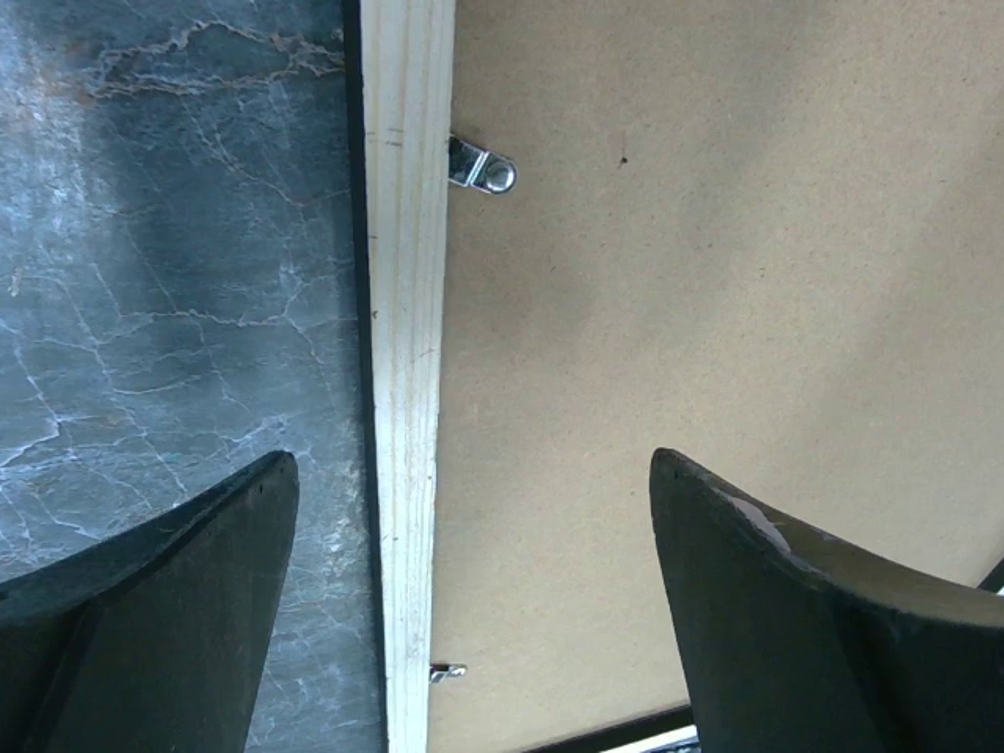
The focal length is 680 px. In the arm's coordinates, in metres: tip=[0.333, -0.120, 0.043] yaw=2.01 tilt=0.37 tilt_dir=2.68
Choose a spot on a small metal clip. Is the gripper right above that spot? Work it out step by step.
Small metal clip: at (485, 171)
Spot straight below the gripper: (443, 397)
Gap right in the image ≈ 0.012 m
Gap up in the image ≈ 0.054 m
Image right, in the arm's axes = (cos(yaw), sin(yaw)) = (cos(2.01), sin(2.01)) = (-0.425, 0.905)
Image up, in the arm's axes = (-sin(yaw), cos(yaw)) = (-0.905, -0.425)
Move = gap right · image right + gap up · image up = 0.012 · (-0.425, 0.905) + 0.054 · (-0.905, -0.425) = (-0.054, -0.012) m
Target = tip + move = (0.333, -0.120) + (-0.054, -0.012) = (0.279, -0.132) m
Length of the move = √((-0.054)² + (-0.012)²) = 0.055 m
Lined up (within 0.02 m)? 0.055 ≥ 0.02, so no
